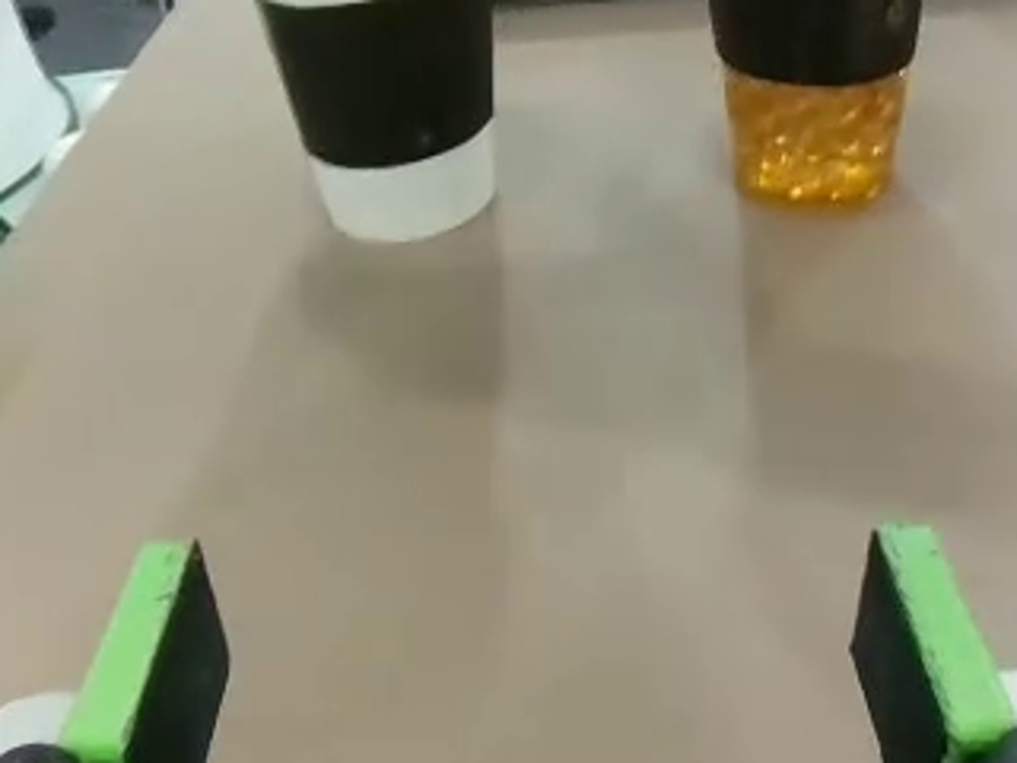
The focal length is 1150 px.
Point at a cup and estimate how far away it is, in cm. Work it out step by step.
Location: (382, 39)
Edge pixels: (278, 57), (489, 32)
Span in pixels = sqrt((489 - 278)^2 + (57 - 32)^2) = 212 px
True span ≈ 6.7 cm
Distance from the camera = focal length * true span / span in pixels = 1150 * 6.7 / 212 = 36.3 cm
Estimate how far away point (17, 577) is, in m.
0.272
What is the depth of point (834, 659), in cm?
23.3
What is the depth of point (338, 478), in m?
0.295
